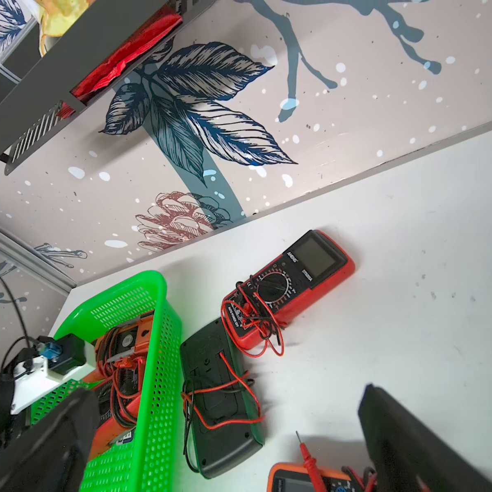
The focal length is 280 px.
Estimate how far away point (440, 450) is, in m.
0.06
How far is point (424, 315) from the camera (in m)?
0.30
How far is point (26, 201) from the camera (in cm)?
68.1
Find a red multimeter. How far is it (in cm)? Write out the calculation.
Position in the image: (313, 267)
Edge pixels: (228, 331), (338, 245)
Apparent size = sqrt((338 - 228)^2 + (331 - 245)^2) = 140 px
Physical size ≈ 18.8 cm
Depth = focal length * physical size / apparent size = 280 * 18.8 / 140 = 37.6 cm
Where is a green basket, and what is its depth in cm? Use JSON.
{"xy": [135, 467], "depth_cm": 27.9}
